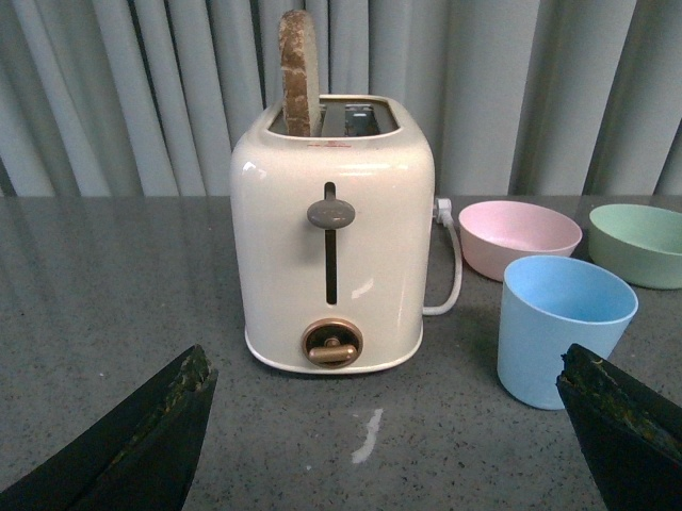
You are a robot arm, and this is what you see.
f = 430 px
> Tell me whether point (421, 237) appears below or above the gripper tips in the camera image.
Above
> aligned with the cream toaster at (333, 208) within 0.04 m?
Yes
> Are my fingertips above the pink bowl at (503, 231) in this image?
No
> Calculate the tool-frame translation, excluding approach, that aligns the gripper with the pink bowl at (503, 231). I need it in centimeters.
17.8 cm right, 14.3 cm down
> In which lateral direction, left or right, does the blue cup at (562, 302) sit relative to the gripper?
Right
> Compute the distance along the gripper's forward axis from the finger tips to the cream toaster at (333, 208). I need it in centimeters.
11.7 cm
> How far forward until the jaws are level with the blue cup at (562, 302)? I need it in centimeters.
17.0 cm
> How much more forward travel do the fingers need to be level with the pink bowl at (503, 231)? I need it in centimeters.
35.9 cm
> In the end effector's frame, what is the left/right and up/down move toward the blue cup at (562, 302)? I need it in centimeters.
15.0 cm right, 10.8 cm down
